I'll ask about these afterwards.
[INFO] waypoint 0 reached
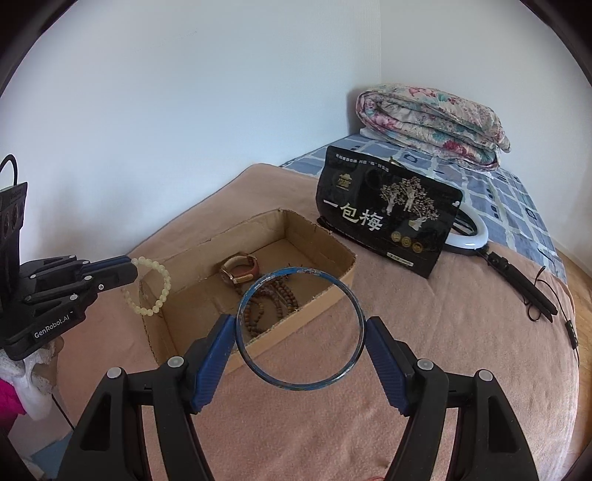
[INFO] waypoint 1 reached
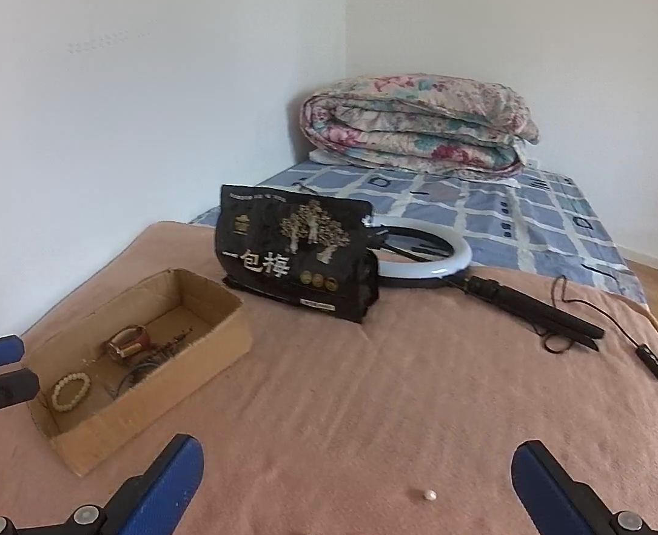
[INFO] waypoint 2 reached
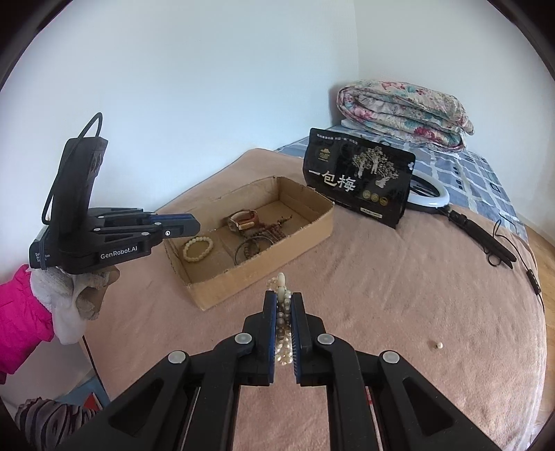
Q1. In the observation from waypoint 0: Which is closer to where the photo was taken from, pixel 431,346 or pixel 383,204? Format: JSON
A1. {"result": "pixel 431,346"}

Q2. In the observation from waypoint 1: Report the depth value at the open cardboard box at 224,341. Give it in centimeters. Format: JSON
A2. {"result_cm": 37.8}

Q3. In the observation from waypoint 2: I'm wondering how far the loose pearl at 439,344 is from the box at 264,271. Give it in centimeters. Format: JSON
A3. {"result_cm": 27.2}

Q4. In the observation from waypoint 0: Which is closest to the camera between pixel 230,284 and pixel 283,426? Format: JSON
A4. {"result": "pixel 283,426"}

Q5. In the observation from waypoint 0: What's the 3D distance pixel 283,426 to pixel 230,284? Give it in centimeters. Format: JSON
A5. {"result_cm": 20.8}

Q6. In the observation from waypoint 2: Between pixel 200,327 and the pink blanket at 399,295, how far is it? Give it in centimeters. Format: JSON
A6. {"result_cm": 28.6}

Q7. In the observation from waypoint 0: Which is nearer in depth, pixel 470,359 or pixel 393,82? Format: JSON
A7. {"result": "pixel 470,359"}

